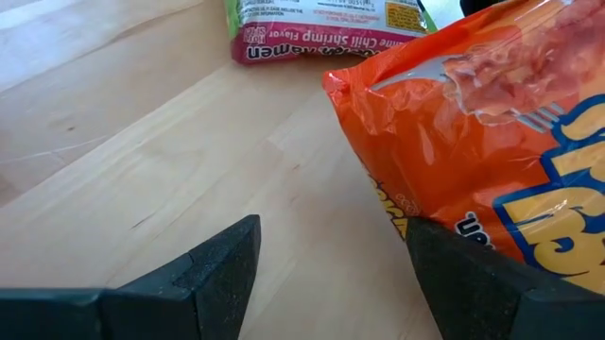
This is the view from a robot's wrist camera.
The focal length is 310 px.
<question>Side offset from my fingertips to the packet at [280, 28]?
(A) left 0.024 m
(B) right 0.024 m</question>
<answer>A</answer>
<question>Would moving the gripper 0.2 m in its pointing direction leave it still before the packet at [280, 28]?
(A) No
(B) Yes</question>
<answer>A</answer>
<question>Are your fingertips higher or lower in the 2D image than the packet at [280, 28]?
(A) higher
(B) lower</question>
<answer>B</answer>
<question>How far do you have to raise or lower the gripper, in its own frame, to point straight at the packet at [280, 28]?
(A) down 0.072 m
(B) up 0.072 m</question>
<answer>B</answer>
